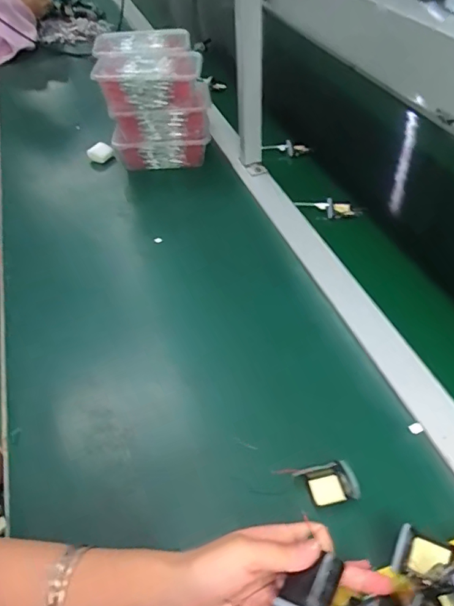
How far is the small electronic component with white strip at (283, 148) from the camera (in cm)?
89.9
